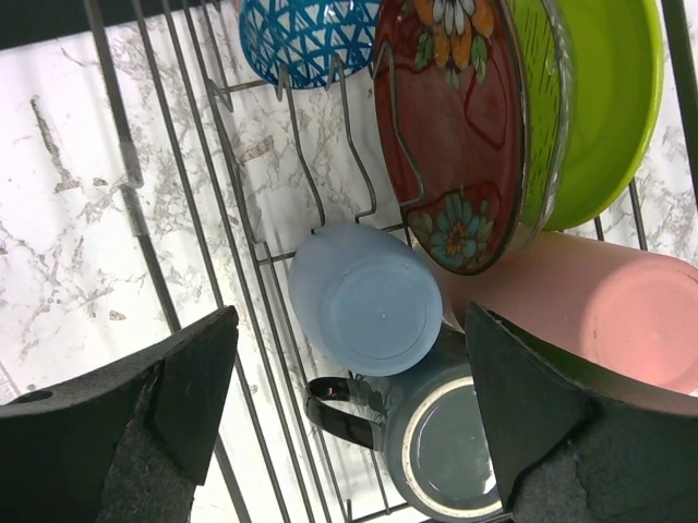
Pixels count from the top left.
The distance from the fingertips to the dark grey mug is 8.2 centimetres.
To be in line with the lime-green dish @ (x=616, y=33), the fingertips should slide 10.6 centimetres right.
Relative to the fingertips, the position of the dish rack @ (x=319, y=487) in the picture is lower.
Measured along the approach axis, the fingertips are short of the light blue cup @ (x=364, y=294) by 2.0 centimetres.
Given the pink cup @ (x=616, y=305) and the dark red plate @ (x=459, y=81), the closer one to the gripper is the pink cup.
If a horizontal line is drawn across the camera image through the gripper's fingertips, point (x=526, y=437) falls below it.
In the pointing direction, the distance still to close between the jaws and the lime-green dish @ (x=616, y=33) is 9.7 centimetres.
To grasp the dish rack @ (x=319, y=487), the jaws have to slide left.
